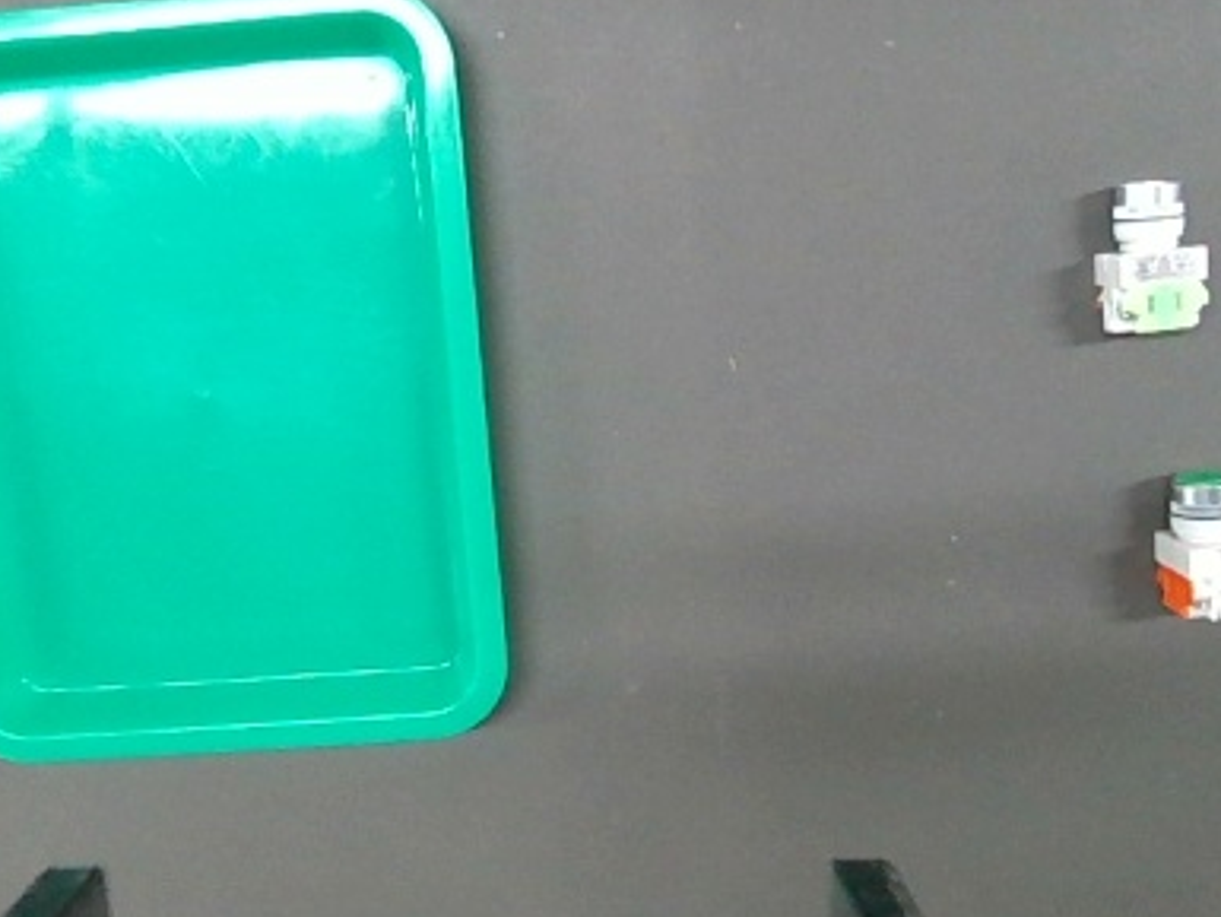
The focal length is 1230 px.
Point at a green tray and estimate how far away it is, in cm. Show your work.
Position in the image: (166, 230)
Opposite edges: (139, 4), (204, 750)
Span in the image = √((204 − 139)² + (750 − 4)²) = 749 px
True span ≈ 33.0 cm
Depth = focal length × true span / span in the image = 1230 × 33.0 / 749 = 54.2 cm
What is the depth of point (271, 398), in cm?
56.2
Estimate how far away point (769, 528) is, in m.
0.572
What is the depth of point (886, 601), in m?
0.577
